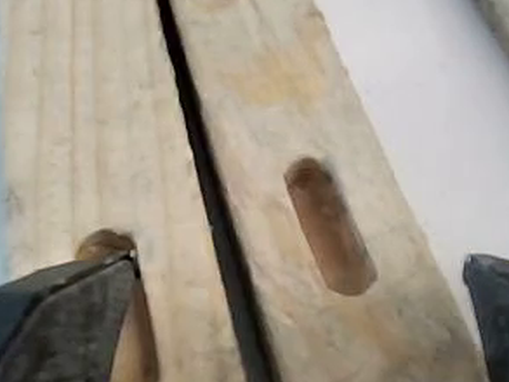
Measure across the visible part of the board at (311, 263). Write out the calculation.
True span ~ 3.3 cm
Endpoints: (252, 282), (417, 229)
Span in the image = sqrt((417 - 252)**2 + (282 - 229)**2) = 173 px
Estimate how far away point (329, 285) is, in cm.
9.7
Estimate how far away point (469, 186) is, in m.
0.136
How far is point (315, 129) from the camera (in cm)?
11.2
